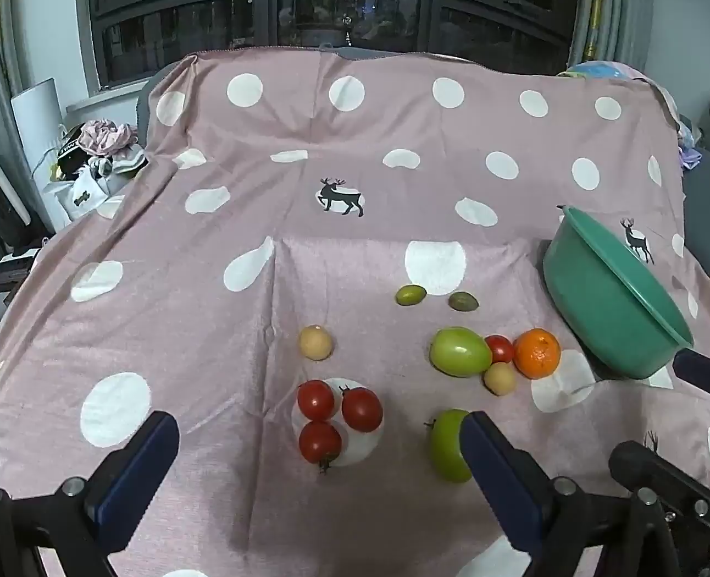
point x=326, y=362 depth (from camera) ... 26.6 cm.
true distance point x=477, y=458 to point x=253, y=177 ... 49.4 cm.
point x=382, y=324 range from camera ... 30.1 cm.
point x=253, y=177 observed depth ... 48.6 cm.
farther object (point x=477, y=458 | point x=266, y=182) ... Point x=266, y=182.
